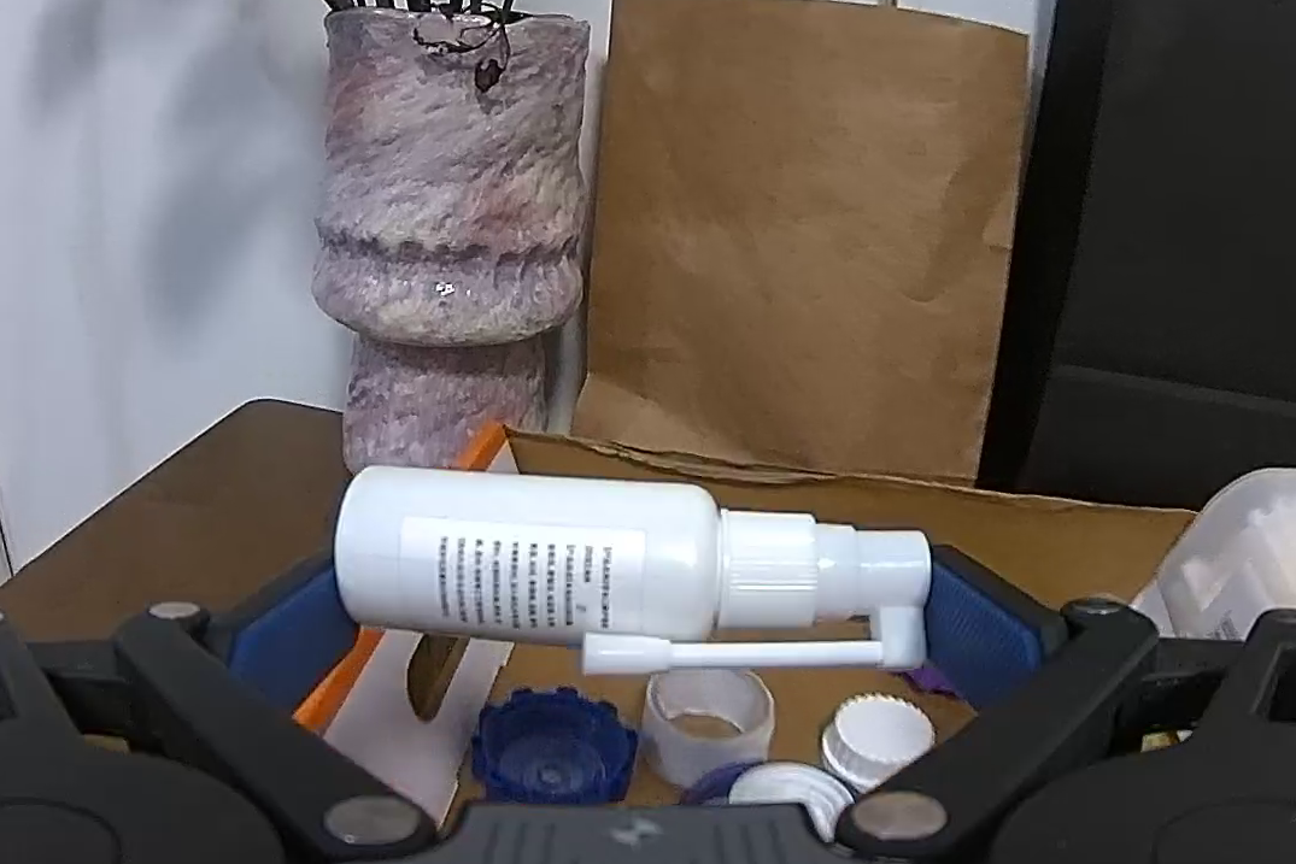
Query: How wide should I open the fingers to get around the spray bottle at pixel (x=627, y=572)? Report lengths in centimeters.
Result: approximately 2.9 centimeters
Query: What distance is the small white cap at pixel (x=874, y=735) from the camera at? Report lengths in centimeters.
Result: approximately 29.0 centimeters
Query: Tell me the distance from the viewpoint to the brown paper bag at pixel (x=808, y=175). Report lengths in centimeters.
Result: approximately 40.6 centimeters
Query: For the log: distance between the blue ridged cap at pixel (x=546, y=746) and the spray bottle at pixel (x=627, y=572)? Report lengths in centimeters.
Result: approximately 17.7 centimeters
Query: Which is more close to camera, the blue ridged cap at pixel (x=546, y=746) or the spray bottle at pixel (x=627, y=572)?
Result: the spray bottle
